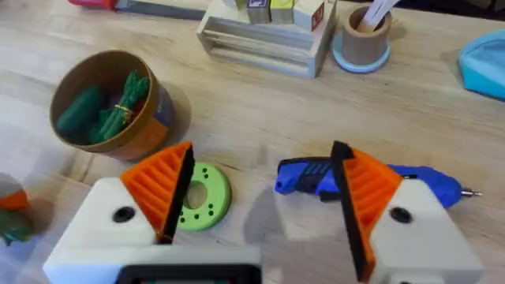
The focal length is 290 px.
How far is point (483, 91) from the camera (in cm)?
37.0
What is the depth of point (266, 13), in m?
0.40
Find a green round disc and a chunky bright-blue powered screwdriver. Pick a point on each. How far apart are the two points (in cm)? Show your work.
Green round disc: pixel (199, 218), depth: about 36.5 cm
Chunky bright-blue powered screwdriver: pixel (304, 173), depth: about 34.3 cm
Gap across the image: about 14.2 cm
Depth gap = 36.5 - 34.3 = 2.2 cm
Total distance = sqrt(gap across the image^2 + depth gap^2) = sqrt(14.2^2 + 2.2^2) = 14.4 cm
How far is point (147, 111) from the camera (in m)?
0.35
